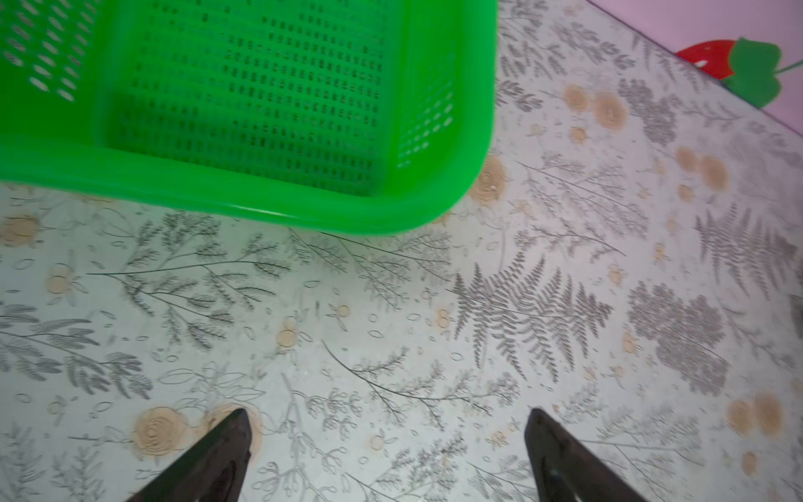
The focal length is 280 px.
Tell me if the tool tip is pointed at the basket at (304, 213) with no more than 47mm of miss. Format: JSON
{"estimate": false}
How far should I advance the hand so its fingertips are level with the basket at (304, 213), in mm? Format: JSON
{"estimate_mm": 50}
